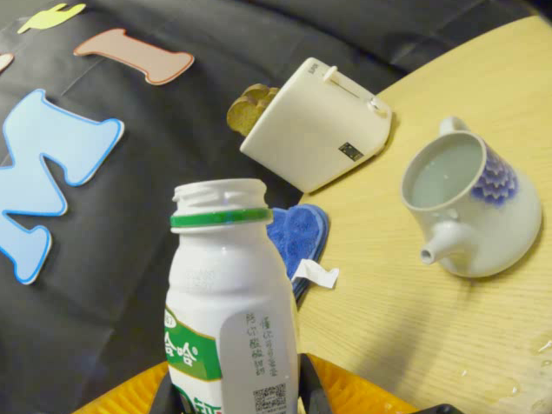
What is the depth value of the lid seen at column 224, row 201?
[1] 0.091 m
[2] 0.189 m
1

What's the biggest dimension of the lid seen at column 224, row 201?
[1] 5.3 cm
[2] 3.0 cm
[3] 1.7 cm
2

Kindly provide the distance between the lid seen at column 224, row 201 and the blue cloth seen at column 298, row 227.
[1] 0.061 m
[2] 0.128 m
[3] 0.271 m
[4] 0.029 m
3

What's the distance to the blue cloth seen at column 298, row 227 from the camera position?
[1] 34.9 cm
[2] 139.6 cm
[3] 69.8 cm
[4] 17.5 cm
1

